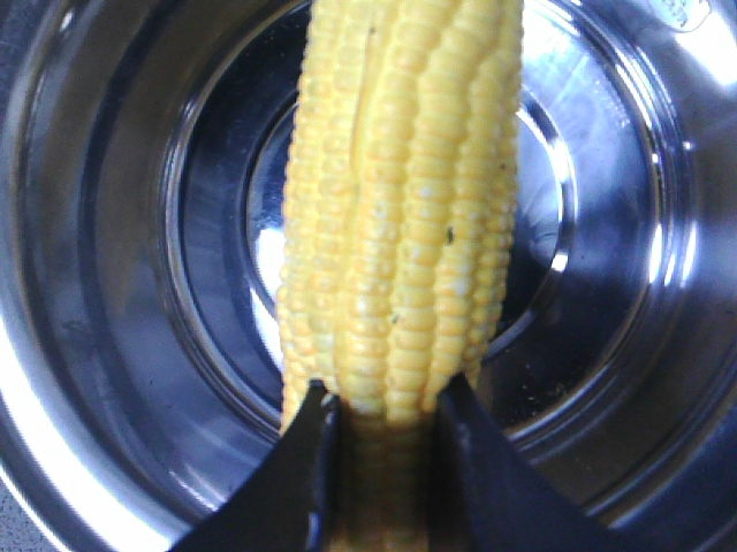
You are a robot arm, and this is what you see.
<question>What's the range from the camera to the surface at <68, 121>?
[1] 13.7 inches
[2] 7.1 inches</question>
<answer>2</answer>
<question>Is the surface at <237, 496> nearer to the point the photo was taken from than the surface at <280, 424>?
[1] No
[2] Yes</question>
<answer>2</answer>
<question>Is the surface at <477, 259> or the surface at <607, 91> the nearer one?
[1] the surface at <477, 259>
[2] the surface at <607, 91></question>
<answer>1</answer>
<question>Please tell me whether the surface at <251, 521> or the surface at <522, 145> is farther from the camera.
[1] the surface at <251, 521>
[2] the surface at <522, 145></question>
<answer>2</answer>
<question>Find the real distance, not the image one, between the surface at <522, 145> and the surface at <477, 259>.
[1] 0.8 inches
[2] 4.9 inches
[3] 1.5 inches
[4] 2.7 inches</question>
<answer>2</answer>
